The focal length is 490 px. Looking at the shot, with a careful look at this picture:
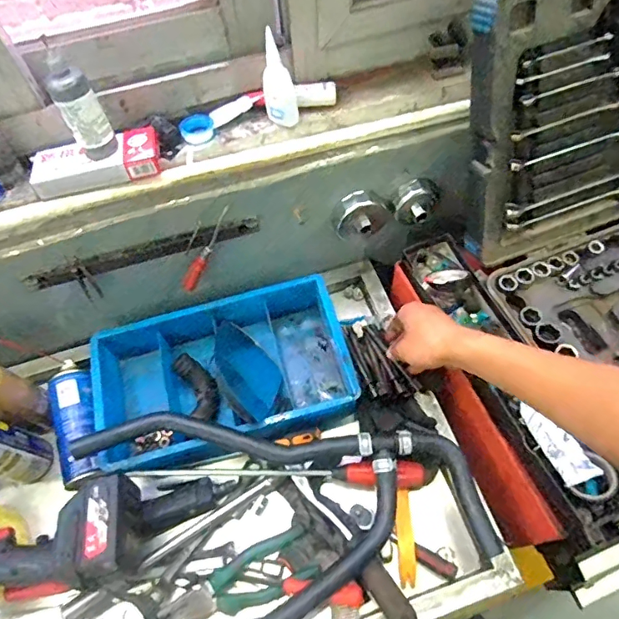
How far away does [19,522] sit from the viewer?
2.231 ft

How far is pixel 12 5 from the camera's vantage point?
4.239ft

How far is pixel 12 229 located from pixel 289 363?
40.2 centimetres

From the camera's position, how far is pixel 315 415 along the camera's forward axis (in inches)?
25.96

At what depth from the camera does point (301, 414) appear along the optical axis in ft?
2.146

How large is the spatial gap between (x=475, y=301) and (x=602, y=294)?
18.0 centimetres

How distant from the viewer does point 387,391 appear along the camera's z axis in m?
0.667

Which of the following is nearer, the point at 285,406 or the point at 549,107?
the point at 549,107

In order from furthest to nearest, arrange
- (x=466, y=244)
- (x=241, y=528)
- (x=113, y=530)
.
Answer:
(x=466, y=244) > (x=241, y=528) > (x=113, y=530)

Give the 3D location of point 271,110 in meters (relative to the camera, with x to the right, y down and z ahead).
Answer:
(-0.046, -0.240, 0.587)

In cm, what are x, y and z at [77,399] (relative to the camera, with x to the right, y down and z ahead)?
(-32.9, 12.7, 69.1)

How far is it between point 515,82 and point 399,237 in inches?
11.98

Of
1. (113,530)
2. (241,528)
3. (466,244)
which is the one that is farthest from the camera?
(466,244)

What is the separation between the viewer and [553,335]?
0.646 metres

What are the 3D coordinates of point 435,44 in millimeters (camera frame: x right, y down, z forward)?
(162, -341, 629)

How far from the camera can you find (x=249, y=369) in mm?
738

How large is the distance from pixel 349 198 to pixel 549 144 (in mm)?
263

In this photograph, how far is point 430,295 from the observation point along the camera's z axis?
2.241ft

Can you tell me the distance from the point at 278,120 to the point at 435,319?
0.307 meters

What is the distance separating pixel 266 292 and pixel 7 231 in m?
0.338

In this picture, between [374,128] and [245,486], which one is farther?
[245,486]

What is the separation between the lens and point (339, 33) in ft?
1.912
